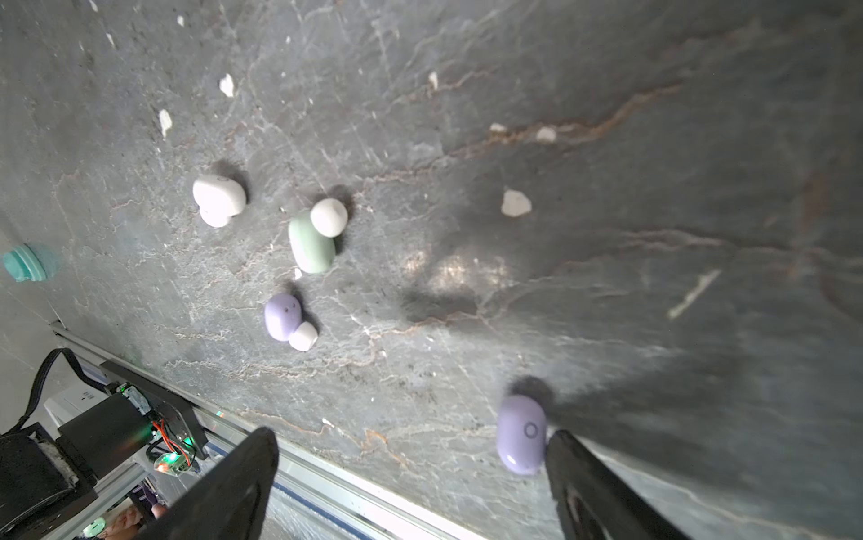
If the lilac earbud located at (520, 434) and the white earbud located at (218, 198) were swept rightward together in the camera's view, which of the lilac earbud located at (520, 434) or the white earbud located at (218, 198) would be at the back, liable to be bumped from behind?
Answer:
The white earbud.
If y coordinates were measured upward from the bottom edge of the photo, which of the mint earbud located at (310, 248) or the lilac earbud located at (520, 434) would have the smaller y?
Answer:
The lilac earbud.
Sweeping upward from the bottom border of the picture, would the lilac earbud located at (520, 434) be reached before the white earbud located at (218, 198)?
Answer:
Yes.
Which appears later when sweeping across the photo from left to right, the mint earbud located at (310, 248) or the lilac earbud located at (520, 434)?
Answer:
The lilac earbud.
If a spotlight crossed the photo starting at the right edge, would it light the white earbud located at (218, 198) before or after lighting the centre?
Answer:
After.
